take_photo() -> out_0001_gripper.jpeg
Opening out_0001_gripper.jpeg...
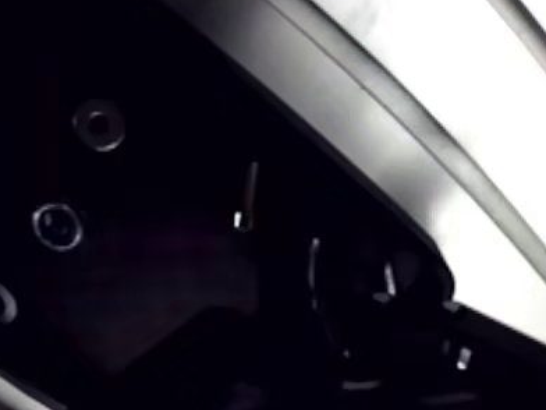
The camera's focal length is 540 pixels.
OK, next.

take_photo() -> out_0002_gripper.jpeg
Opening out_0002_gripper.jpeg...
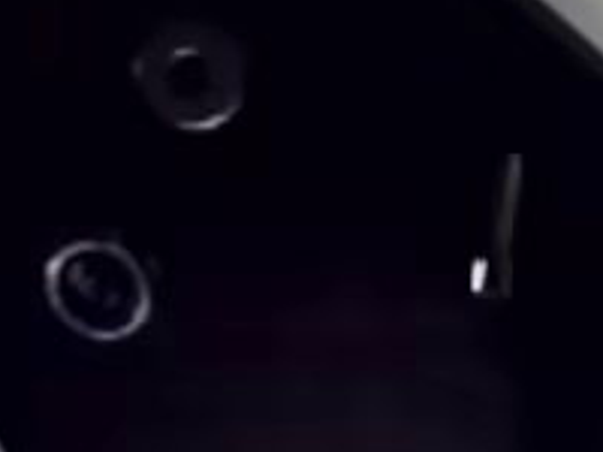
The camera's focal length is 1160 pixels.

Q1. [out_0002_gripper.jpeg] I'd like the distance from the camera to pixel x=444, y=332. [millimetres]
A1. 184 mm

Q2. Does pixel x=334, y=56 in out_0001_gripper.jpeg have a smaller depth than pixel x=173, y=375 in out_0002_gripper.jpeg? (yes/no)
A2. yes

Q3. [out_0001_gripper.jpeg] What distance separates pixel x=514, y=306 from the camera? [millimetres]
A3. 203 mm

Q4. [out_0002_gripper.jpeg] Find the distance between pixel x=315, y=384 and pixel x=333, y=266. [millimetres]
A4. 22 mm

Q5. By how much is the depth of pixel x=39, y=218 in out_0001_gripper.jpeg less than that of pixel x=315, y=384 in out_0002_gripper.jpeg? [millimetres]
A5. 27 mm

